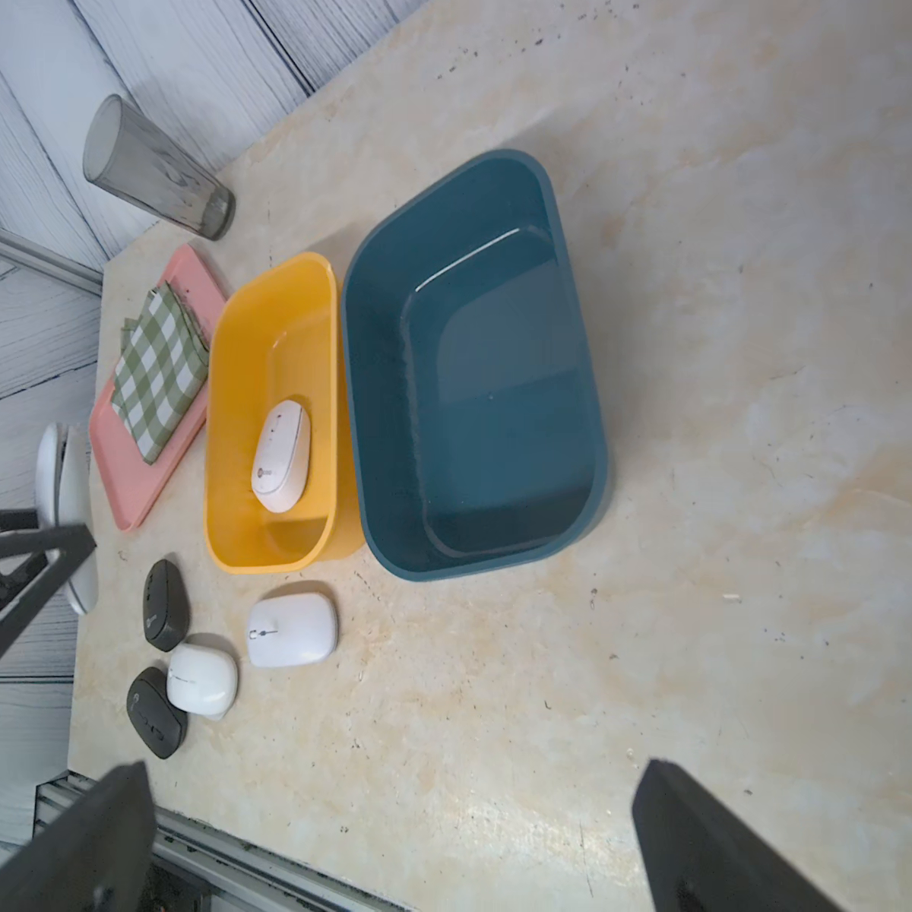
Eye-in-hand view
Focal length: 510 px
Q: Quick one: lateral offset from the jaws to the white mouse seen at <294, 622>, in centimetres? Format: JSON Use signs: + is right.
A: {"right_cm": -9.1}
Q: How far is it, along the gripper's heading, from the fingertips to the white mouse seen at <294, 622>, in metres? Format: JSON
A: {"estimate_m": 0.277}
